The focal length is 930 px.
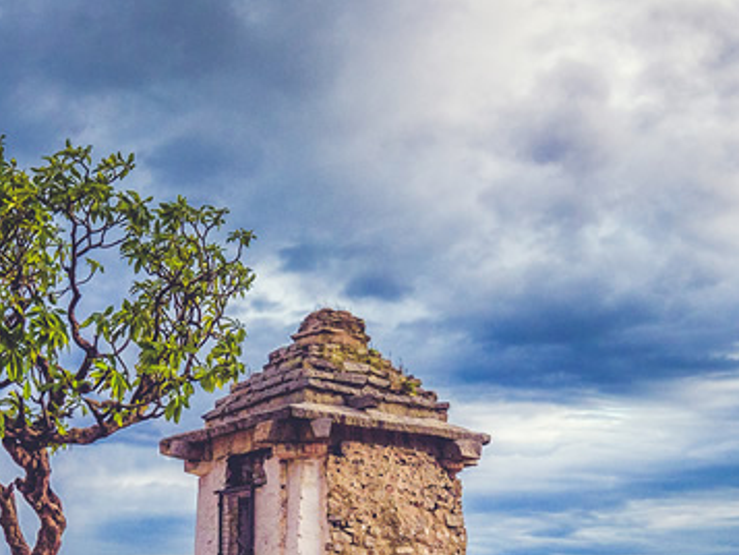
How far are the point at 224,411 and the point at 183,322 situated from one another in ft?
10.4

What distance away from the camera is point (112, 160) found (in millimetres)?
15558

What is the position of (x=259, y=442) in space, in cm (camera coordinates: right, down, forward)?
(-201, 312, 1686)

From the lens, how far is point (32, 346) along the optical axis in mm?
13942

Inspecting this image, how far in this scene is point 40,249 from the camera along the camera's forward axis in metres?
15.3

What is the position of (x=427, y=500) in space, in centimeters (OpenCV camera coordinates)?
(111, 432, 1726)

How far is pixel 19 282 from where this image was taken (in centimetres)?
1506

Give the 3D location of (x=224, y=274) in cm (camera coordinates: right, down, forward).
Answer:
(-247, 7, 1617)

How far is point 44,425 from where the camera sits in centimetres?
1459

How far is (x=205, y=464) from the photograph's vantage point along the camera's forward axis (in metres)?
18.6

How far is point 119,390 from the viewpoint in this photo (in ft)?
48.2

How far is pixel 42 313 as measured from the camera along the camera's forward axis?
553 inches

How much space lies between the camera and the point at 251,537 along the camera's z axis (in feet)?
56.3
